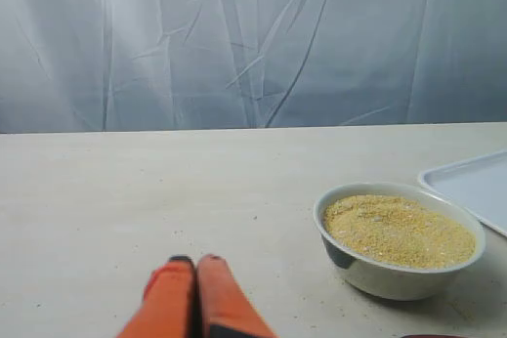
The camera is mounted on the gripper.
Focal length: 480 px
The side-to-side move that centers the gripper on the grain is 16.2 centimeters right.
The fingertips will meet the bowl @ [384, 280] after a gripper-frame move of 14.0 centimeters right, 13.6 centimeters down and 20.4 centimeters forward.
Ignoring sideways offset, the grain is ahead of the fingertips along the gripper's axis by 25.3 centimeters.
